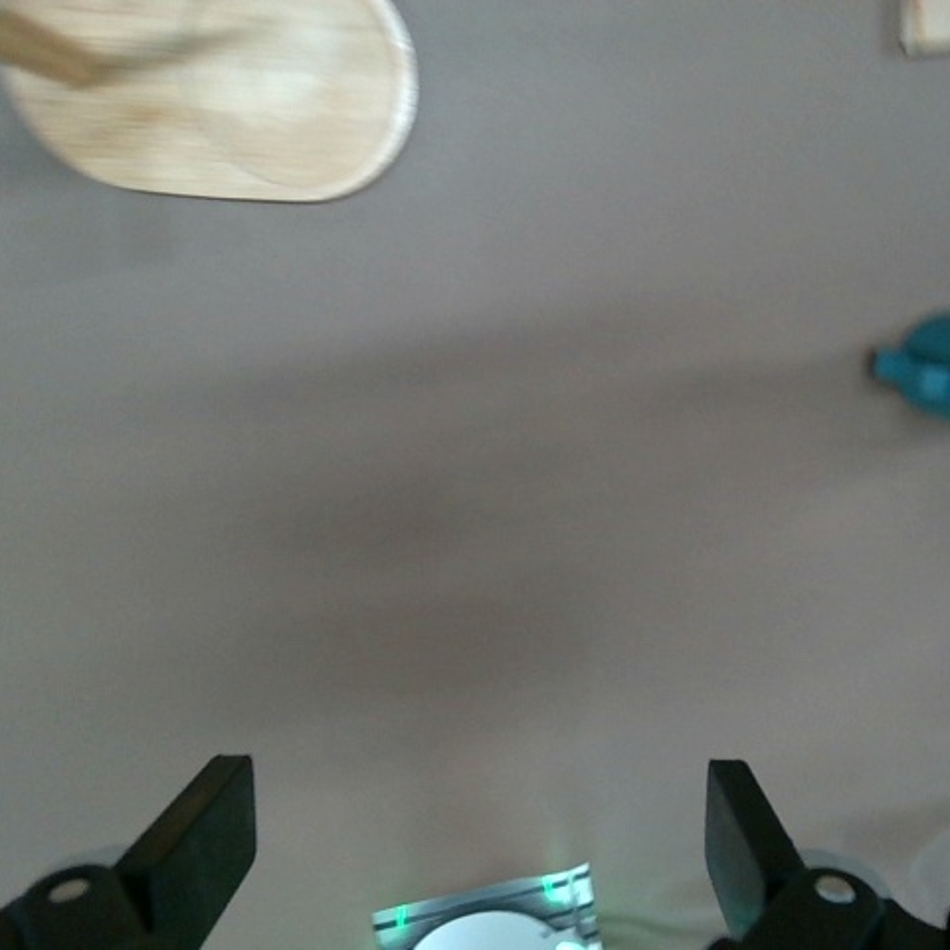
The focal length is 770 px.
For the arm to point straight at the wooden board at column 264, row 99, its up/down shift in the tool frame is 25.8 centimeters up.
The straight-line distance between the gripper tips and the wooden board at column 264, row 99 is 41.9 centimeters.
